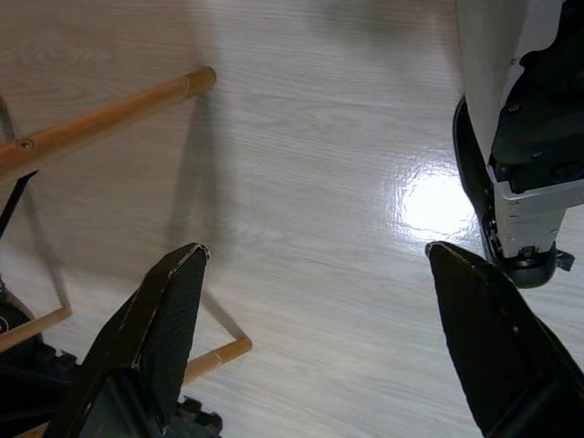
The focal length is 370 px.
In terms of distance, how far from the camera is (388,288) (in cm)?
48.2

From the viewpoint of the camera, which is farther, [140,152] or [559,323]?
[140,152]

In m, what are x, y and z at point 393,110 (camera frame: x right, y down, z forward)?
(0.108, -0.118, 0.407)

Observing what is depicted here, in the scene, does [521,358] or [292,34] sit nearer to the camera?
[521,358]

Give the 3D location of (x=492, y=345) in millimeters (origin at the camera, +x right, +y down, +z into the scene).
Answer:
(40, 26, 75)

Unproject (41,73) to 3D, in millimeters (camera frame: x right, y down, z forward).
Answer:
(-374, -214, 547)

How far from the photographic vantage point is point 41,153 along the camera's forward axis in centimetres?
30.1

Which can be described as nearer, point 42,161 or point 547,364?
point 547,364

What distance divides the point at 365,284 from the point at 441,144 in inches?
7.87

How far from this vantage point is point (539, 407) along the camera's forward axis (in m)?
0.06

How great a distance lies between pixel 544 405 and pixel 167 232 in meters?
0.56

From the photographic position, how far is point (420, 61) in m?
0.38

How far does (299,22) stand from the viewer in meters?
0.41

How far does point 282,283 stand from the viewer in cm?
53.3

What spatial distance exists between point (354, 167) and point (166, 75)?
0.884 ft

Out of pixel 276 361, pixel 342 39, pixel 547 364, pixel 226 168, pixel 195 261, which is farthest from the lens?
pixel 276 361

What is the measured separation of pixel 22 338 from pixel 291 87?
676mm

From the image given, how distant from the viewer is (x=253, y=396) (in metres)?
0.62

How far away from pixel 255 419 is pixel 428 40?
0.62 meters

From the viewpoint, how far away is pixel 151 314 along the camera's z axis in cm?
7.2

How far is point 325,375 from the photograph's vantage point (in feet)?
1.82

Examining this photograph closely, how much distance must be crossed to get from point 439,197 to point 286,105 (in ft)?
0.68

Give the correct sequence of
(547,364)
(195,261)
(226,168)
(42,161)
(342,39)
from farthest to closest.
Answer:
(226,168), (342,39), (42,161), (195,261), (547,364)
